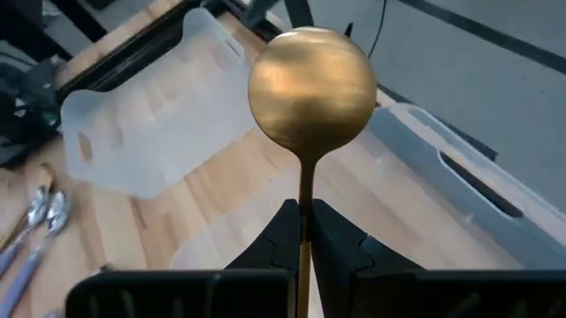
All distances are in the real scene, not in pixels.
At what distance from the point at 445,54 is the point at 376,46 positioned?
0.308 meters

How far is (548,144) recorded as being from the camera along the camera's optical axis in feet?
3.154

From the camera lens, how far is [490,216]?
188 millimetres

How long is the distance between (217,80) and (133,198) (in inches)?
7.02

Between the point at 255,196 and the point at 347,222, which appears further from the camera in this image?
the point at 255,196

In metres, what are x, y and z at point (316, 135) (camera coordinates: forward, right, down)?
(0.095, 0.011, -0.008)

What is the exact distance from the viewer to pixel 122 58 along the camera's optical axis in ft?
1.489

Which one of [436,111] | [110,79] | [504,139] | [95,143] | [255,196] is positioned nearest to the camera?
[255,196]

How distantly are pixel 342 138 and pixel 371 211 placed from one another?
0.518ft

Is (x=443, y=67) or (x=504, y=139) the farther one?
(x=443, y=67)

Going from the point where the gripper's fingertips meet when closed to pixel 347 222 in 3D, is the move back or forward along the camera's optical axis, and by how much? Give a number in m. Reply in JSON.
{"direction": "back", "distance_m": 0.025}

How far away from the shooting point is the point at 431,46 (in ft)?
4.241

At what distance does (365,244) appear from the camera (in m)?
0.070

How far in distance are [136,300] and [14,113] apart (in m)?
0.527

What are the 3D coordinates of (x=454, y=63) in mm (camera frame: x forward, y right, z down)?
(1216, 737, -411)

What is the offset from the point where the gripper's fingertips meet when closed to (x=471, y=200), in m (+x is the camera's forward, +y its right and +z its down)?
(0.085, 0.119, 0.009)

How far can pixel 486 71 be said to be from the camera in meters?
1.151

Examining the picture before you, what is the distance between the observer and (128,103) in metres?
0.417

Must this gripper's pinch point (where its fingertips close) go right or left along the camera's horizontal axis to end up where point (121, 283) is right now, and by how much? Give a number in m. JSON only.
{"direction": "left", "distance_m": 0.030}

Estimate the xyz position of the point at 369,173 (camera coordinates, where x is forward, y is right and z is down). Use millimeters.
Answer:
(253, 77, 12)

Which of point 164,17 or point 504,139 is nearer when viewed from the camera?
point 164,17

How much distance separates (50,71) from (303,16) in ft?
1.453

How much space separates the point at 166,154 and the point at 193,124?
0.048 meters

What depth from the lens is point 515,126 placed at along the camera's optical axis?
40.11 inches

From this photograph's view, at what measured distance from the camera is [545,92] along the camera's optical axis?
3.421 feet

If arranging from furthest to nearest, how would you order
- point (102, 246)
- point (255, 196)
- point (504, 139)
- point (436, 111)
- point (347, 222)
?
point (436, 111)
point (504, 139)
point (102, 246)
point (255, 196)
point (347, 222)

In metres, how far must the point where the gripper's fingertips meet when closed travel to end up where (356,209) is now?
0.144
